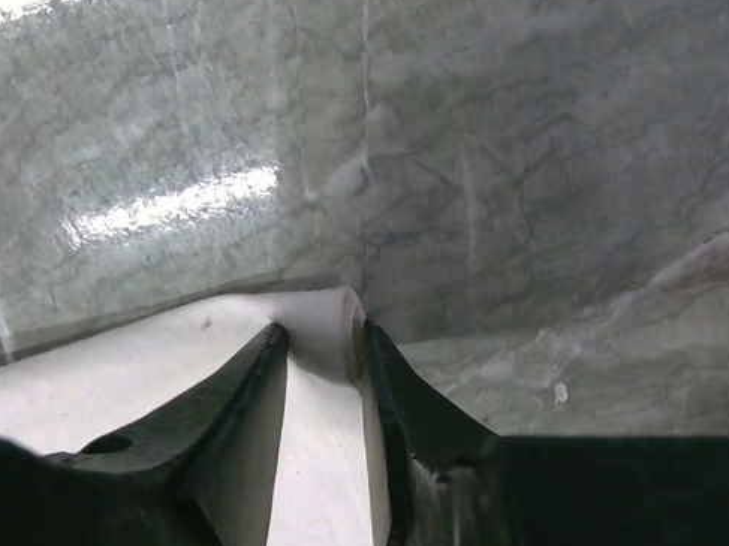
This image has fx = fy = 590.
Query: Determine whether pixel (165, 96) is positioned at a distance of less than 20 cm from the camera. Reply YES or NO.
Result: YES
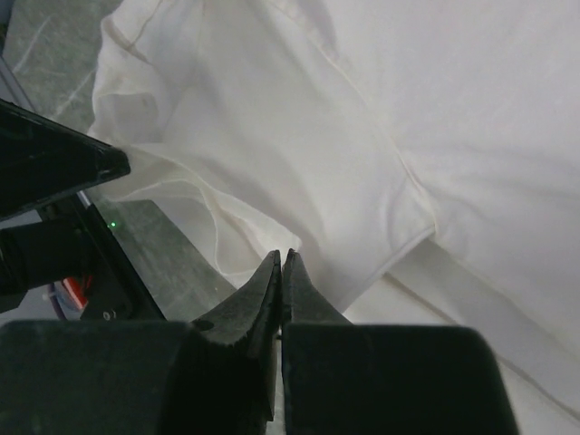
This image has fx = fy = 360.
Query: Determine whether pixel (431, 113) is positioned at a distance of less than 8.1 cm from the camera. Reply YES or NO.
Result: NO
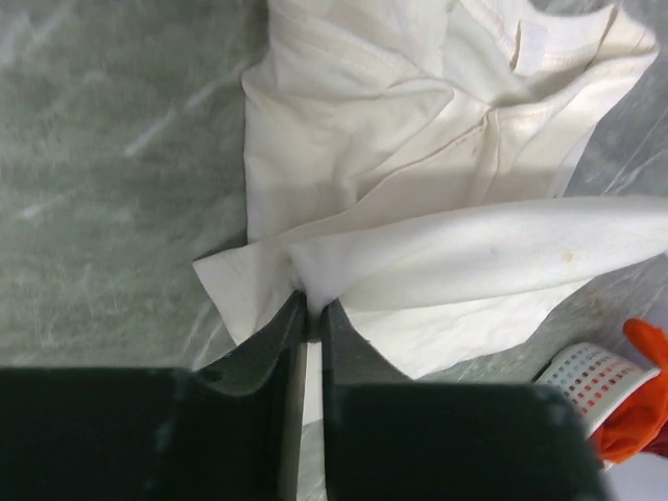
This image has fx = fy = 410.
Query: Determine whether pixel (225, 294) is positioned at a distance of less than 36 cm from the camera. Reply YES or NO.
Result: YES
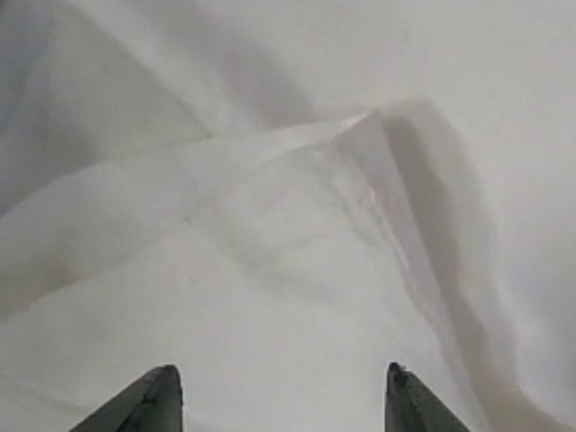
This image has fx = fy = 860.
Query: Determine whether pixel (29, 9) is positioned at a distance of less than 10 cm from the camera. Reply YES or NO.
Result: NO
